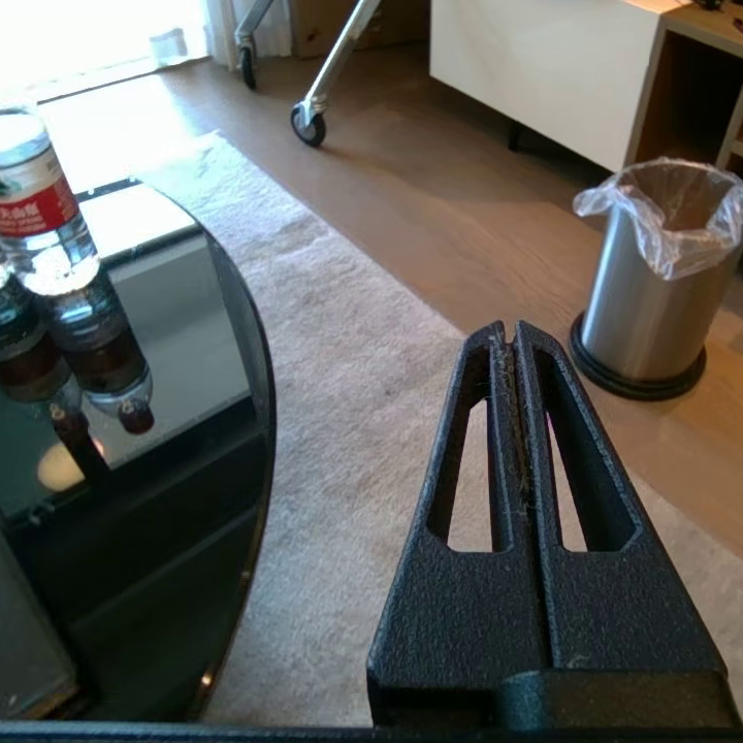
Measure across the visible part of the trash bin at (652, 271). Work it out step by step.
Physical size ≈ 36.7 cm
Edges: (614, 393), (687, 162)
Size in pixels = √((687 − 614)² + (393 − 162)²) = 242 px
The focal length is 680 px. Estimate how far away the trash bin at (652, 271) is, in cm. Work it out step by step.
Distance from the camera = focal length × physical size ÷ size in pixels = 680 × 36.7 ÷ 242 = 103.1 cm
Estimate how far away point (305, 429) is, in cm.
103.0
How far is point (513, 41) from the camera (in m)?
1.41
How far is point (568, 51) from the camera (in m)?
1.31
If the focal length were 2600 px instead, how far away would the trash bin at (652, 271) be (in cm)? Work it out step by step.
Distance from the camera = focal length × physical size ÷ size in pixels = 2600 × 36.7 ÷ 242 = 394.3 cm
